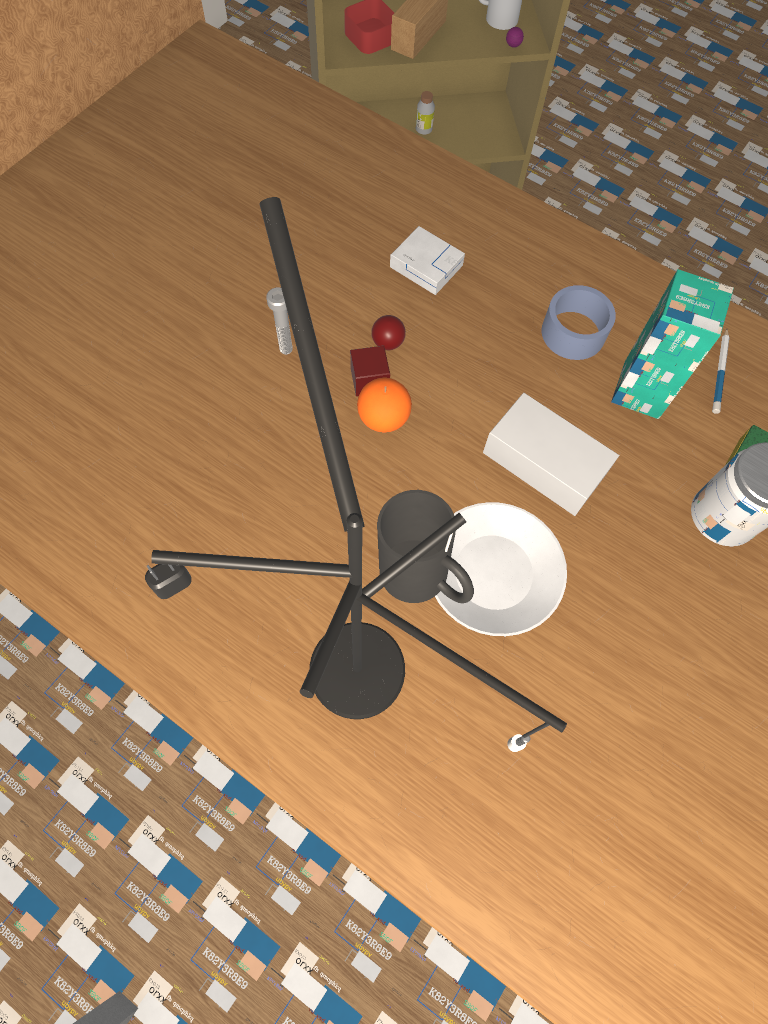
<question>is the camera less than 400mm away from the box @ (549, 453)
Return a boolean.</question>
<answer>False</answer>
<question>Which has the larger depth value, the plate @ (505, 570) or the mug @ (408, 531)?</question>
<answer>The plate</answer>
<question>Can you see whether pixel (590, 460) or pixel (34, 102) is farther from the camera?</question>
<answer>Pixel (34, 102)</answer>
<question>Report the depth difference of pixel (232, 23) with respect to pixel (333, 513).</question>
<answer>1613mm</answer>
